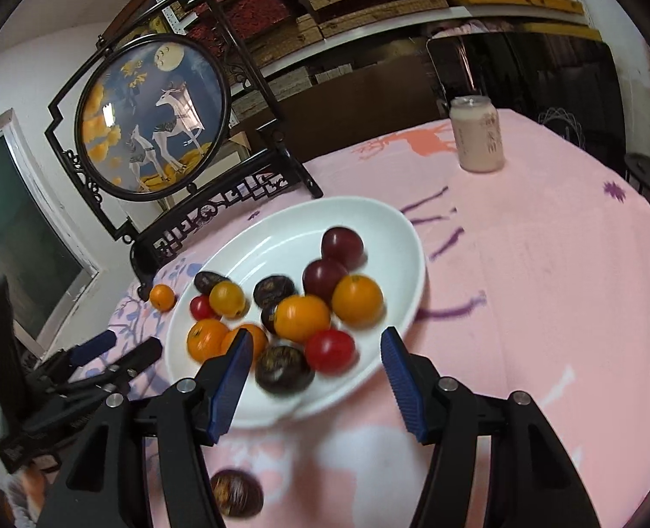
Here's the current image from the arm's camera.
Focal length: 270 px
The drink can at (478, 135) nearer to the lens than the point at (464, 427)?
no
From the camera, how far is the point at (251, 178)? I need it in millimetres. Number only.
451
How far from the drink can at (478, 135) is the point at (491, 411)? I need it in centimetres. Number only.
29.8
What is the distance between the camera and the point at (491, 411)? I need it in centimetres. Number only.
6.3
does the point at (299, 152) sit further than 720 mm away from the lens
yes
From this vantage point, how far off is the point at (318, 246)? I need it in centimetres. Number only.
28.8
